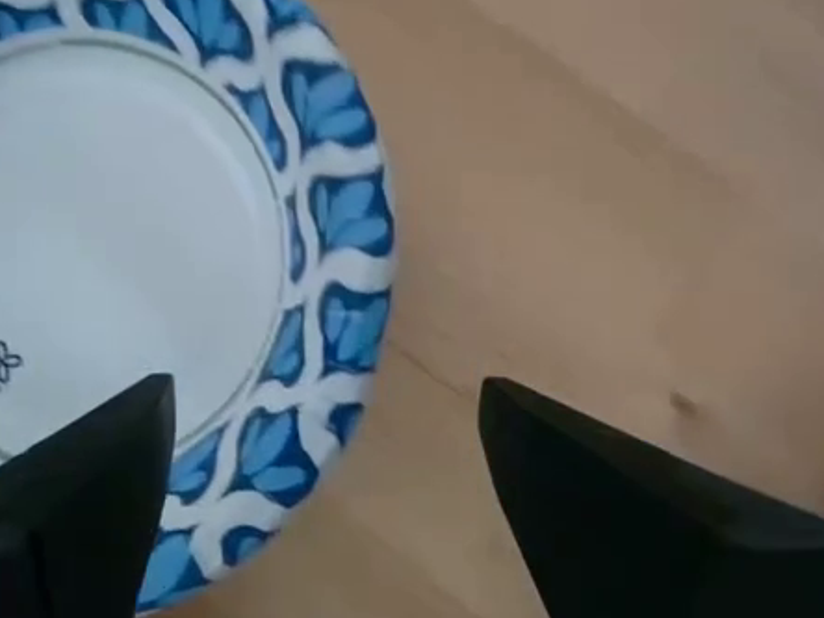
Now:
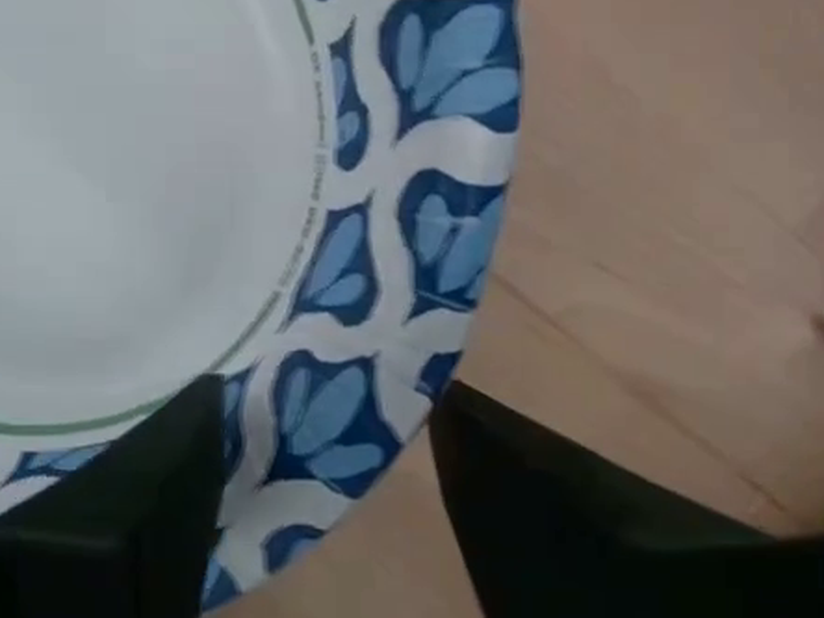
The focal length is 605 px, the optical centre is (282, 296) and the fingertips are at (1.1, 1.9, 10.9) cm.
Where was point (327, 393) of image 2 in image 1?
[269, 433]
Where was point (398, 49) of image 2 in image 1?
[317, 206]
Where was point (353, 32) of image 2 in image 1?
[296, 193]
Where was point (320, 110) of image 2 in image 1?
[281, 243]
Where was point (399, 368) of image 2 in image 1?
[315, 413]
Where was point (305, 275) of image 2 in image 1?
[269, 356]
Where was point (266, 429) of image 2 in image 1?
[231, 460]
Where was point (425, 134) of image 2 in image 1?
[332, 259]
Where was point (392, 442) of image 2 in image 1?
[311, 466]
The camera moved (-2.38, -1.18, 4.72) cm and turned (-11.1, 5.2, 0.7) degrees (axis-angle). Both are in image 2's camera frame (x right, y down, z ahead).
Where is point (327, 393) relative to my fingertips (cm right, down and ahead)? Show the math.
Match in image 1: (269, 433)
Lens distortion: small
Corrected for the turn = (269, 433) rotated by (11.1, -5.2, -0.7) degrees = (216, 314)
Shift in x = 216 - 327 = -111 px
Pixels from centre = 216 - 282 = -66 px
Depth = (focal length × move right - pixels from centre × move ahead) / shift = (605 × (-2.38) - (-66) × 4.72) / (-111) = (-1439.9 - (-311.52)) / (-111) = -1128.38 / (-111) = 10.2 cm
Right of the camera = (x - centre x) × depth / focal length = (327 - 282) × 10.2 / 605 = 0.8 cm
Down from the camera = (y - centre y) × depth / focal length = (393 - 296) × 10.2 / 605 = 1.6 cm
From the fingertips = (right, down, depth) - fingertips = (0.8, 1.6, 10.2) - (1.1, 1.9, 10.9) = (-0.3, -0.3, -0.7) cm
If I closed now, would that point be between the fingertips? yes
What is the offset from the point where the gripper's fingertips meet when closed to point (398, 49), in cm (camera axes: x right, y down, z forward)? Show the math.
Match in image 1: (317, 206)
Lens distortion: small
Corrected for the turn = (317, 206) rotated by (11.1, -5.2, -0.7) degrees = (260, 81)
Shift in x = 260 - 398 = -138 px
Pixels from centre = 260 - 282 = -22 px
Depth = (focal length × move right - pixels from centre × move ahead) / shift = (605 × (-2.38) - (-22) × 4.72) / (-138) = (-1439.9 - (-103.84)) / (-138) = -1336.06 / (-138) = 9.7 cm
Right of the camera = (x - centre x) × depth / focal length = (398 - 282) × 9.7 / 605 = 1.9 cm
Down from the camera = (y - centre y) × depth / focal length = (49 - 296) × 9.7 / 605 = -4.0 cm
From the fingertips = (right, down, depth) - fingertips = (1.9, -4.0, 9.7) - (1.1, 1.9, 10.9) = (0.8, -5.9, -1.2) cm
If I closed now, would that point be between the fingertips? no
